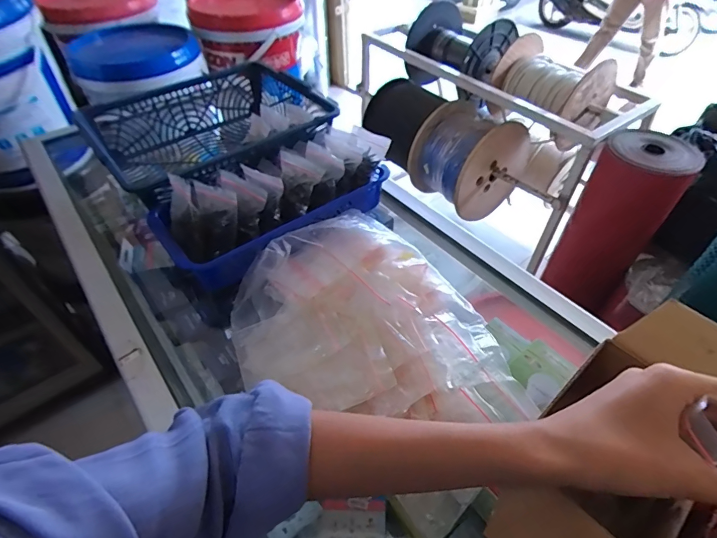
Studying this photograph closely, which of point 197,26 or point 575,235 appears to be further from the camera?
point 575,235

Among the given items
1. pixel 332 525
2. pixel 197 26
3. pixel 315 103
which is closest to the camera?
pixel 332 525

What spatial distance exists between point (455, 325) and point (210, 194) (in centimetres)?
28.1

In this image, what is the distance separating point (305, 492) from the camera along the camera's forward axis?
0.256 m

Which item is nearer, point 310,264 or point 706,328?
point 706,328

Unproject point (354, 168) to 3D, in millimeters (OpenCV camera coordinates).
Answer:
(-5, -122, 492)

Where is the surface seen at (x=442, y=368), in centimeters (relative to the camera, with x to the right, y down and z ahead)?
(6.9, 8.2, 33.3)

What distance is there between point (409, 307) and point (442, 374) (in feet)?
0.223

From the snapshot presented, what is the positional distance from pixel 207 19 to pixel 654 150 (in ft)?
3.888

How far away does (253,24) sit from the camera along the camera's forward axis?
1.077m

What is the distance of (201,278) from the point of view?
1.336 feet

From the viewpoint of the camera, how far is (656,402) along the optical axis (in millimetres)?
210

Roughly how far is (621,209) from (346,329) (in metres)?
1.110

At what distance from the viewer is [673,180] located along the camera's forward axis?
1043mm

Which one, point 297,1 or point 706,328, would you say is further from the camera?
point 297,1

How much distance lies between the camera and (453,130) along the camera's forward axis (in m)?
1.345

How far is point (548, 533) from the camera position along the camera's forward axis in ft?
0.740

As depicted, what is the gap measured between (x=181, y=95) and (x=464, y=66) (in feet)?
3.550

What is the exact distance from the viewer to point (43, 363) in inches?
55.04

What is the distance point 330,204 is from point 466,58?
117.7 centimetres

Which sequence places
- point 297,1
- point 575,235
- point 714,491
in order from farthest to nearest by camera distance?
1. point 575,235
2. point 297,1
3. point 714,491

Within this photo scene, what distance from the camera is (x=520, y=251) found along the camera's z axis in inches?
87.90

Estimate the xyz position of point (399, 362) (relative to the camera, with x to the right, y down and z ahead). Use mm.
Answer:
(34, 78, 338)
